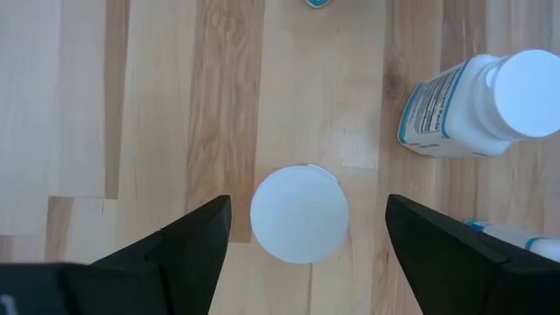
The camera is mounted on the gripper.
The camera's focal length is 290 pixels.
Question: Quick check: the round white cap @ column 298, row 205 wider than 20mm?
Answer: yes

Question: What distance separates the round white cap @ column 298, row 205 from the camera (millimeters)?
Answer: 128

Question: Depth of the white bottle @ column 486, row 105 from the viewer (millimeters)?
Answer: 127

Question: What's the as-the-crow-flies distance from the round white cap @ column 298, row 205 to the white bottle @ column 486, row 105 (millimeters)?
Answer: 96

